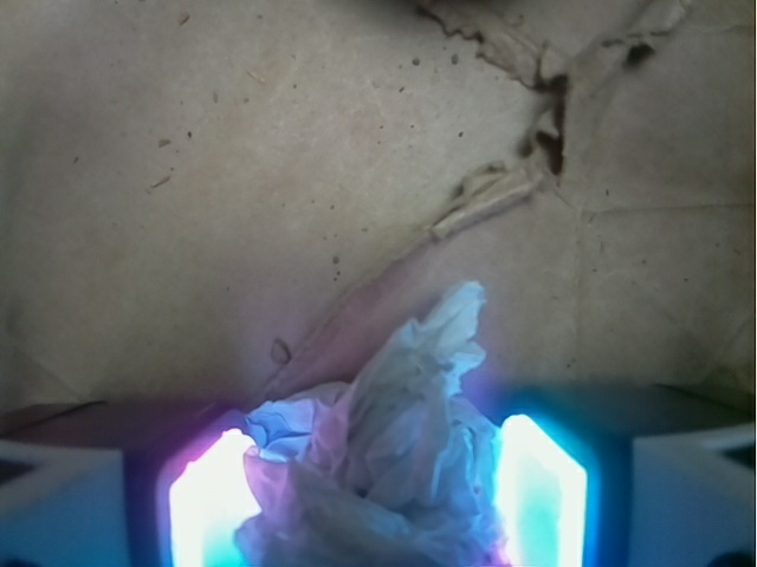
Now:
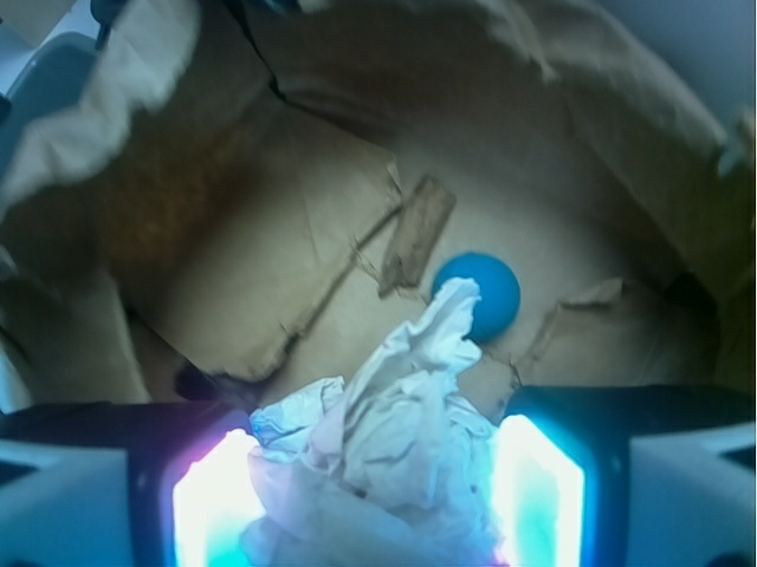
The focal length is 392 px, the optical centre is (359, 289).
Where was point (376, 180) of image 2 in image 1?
out of view
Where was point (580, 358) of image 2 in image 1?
[735, 110]
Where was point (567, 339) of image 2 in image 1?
[719, 41]
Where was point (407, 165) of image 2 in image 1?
out of view
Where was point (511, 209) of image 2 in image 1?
out of view
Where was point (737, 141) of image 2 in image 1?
out of view
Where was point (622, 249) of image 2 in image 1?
out of view
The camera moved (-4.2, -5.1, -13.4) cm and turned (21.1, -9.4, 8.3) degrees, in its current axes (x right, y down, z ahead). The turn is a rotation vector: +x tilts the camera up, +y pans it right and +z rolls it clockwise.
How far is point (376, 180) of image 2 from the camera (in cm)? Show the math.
In image 1: out of view, so can't triangulate
Depth: about 21.5 cm
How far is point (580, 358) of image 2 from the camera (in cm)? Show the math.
In image 1: (735, 110)
Lens distortion: too large to triangulate
Depth: about 18.6 cm
